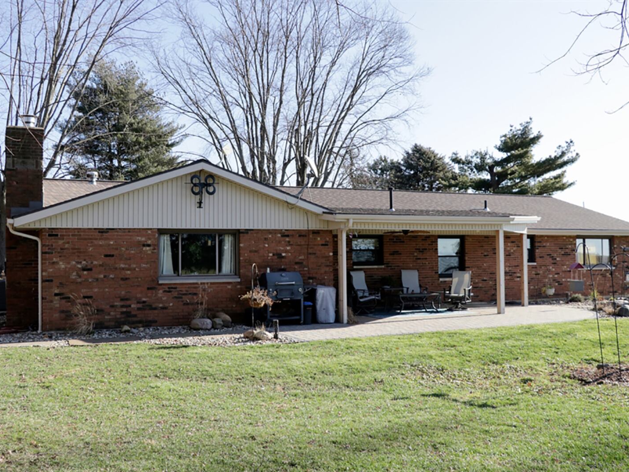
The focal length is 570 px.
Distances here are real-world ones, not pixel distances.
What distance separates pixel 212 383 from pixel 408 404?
8.75ft

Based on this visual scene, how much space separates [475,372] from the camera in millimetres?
9020

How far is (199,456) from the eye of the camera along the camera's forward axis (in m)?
4.80

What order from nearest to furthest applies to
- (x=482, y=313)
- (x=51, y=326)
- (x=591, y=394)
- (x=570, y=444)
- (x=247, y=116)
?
(x=570, y=444)
(x=591, y=394)
(x=51, y=326)
(x=482, y=313)
(x=247, y=116)

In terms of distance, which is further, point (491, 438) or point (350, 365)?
point (350, 365)

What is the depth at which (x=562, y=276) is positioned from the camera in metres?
19.1

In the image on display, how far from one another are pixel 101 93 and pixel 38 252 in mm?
15100

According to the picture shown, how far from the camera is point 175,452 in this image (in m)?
4.89

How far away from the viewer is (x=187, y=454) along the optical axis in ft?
15.9

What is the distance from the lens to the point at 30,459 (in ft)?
15.3

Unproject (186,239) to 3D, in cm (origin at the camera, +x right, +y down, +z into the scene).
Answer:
(-292, 8, 1295)

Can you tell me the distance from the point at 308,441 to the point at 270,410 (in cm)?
134

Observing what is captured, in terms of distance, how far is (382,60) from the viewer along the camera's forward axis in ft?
95.7

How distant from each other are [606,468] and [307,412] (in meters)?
3.00

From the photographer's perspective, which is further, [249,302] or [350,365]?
[249,302]

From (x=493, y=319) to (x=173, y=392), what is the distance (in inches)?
354

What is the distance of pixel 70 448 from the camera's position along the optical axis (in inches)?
194

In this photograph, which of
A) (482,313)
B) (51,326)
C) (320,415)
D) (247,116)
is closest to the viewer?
(320,415)

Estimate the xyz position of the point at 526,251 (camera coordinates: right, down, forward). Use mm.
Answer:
(6631, 497, 17802)

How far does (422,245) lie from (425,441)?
12.0m

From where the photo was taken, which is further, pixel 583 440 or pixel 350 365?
pixel 350 365

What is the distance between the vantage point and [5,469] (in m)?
4.42

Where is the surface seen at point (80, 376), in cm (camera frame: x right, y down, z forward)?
(-324, 194, 785)
